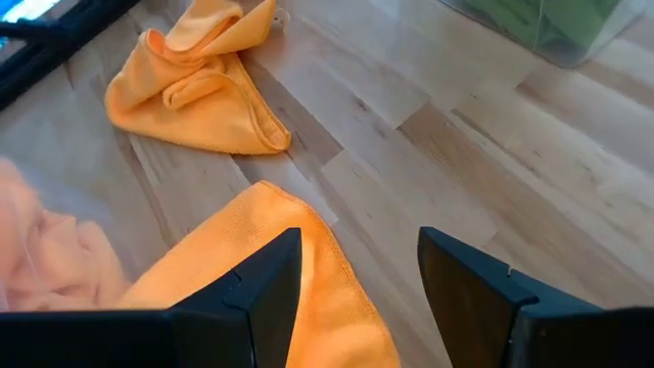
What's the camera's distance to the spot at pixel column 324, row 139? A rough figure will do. Around 31 centimeters.
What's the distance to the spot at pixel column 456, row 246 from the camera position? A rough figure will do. Around 9 centimeters.
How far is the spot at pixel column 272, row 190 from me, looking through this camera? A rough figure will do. Around 27 centimeters.
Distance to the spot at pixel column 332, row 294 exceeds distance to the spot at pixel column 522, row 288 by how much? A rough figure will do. Around 18 centimeters.
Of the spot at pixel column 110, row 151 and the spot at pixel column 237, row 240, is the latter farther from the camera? No.
